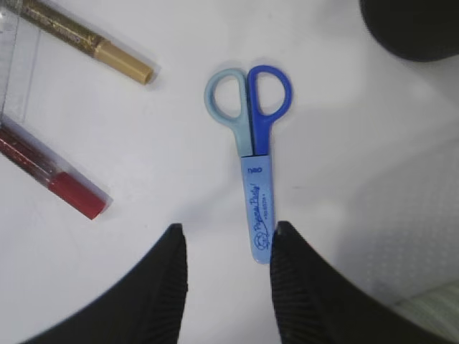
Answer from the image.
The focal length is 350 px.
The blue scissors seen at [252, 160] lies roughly 98mm from the fingertips.
